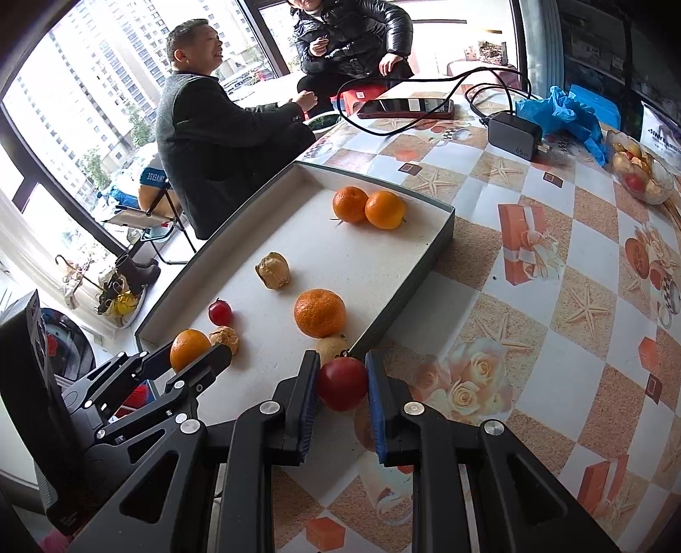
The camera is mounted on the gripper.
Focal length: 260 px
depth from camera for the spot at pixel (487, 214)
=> Roughly 212 mm.
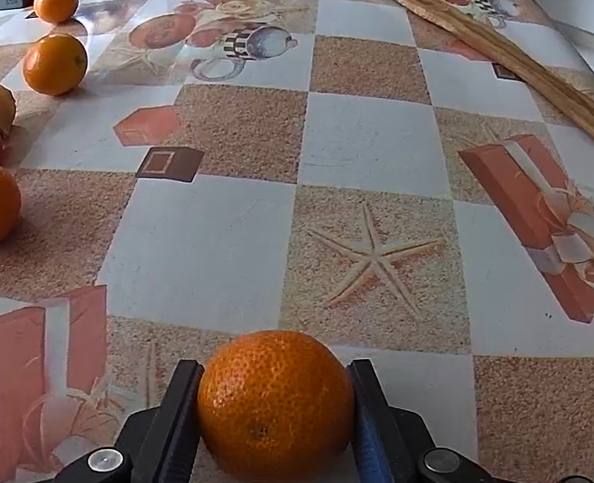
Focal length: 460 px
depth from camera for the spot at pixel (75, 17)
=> Roughly 283 mm.
